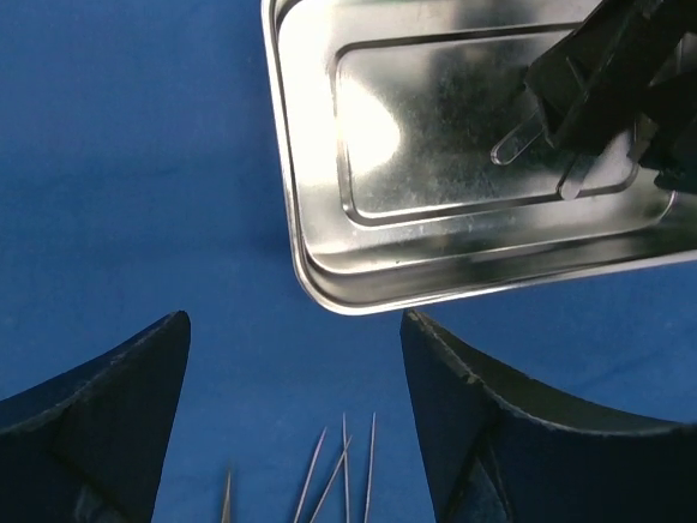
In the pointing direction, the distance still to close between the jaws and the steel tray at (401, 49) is 15.1 centimeters.
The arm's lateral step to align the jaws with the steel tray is 5.0 centimeters to the right.
